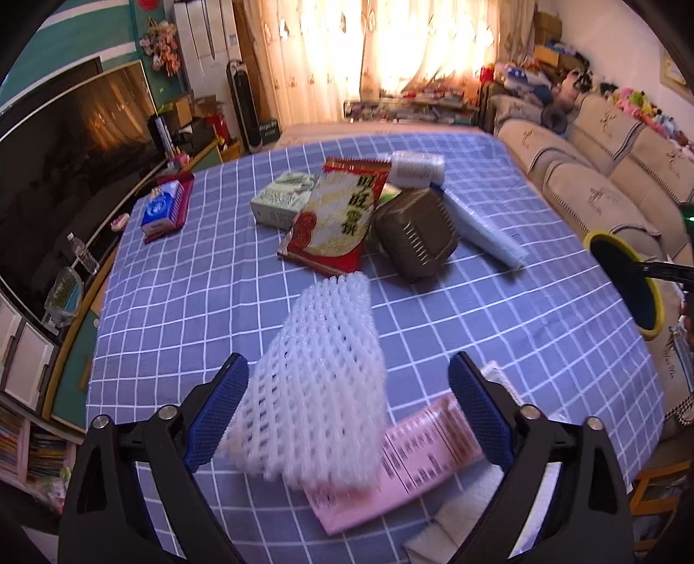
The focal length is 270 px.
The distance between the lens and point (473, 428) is 8 cm.
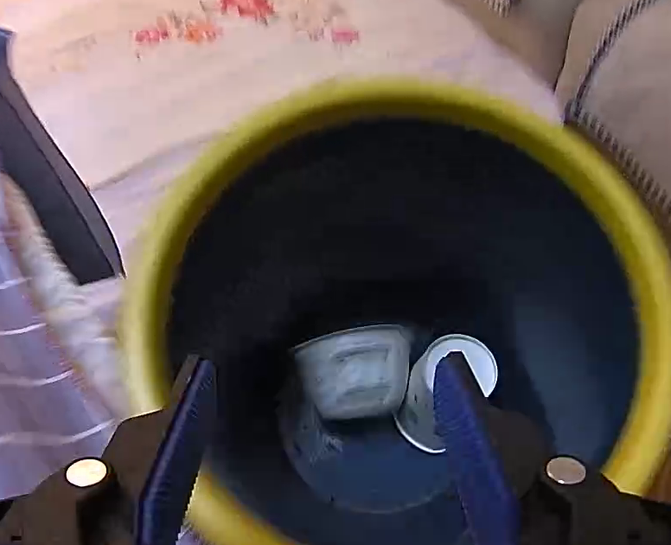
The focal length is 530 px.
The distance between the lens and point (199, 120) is 87 cm.
